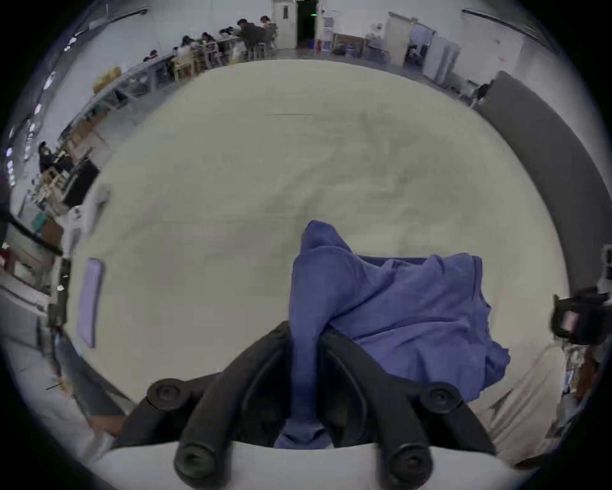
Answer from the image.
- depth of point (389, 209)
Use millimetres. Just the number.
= 235
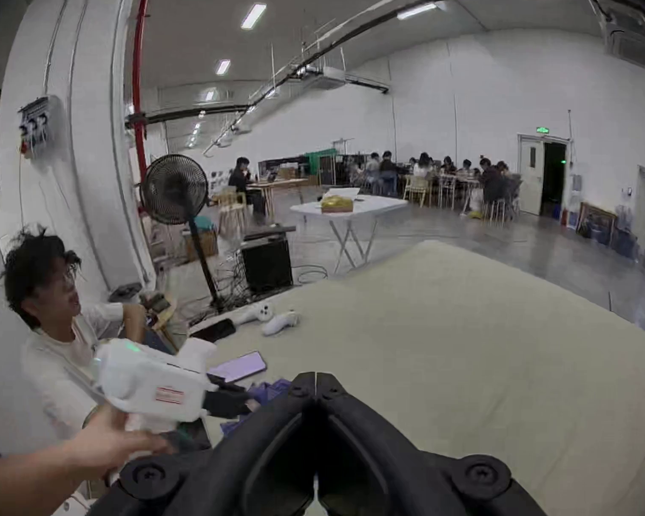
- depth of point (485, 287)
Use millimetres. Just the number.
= 873
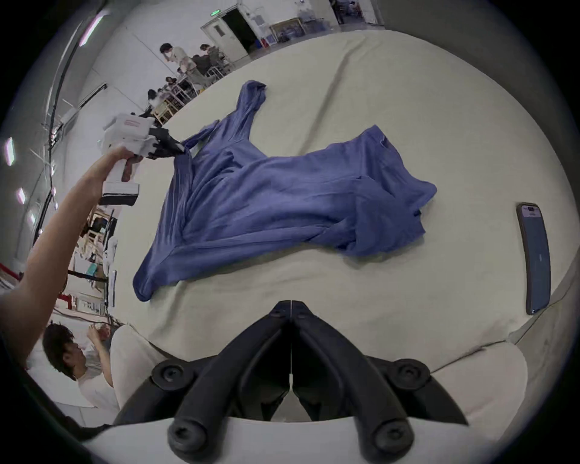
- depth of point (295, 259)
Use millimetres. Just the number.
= 196
